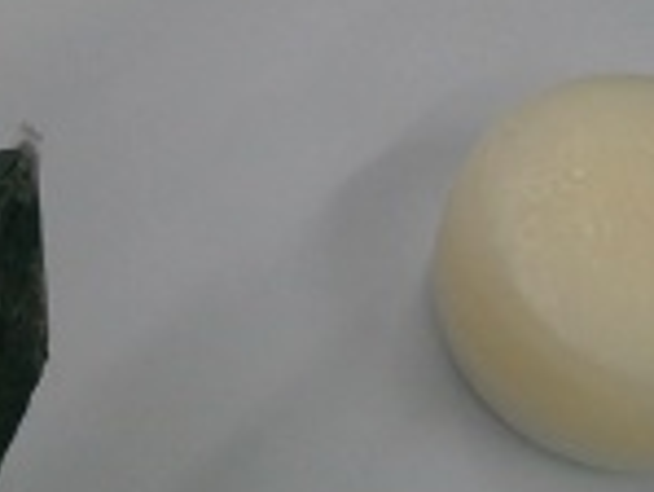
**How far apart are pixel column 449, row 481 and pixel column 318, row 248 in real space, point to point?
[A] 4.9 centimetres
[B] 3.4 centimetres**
[A]

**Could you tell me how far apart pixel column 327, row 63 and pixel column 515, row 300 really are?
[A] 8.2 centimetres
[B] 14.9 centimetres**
[A]

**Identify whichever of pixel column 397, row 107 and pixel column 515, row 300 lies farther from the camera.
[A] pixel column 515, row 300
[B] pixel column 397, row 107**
[B]

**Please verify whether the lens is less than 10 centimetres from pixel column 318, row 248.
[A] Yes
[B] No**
[B]

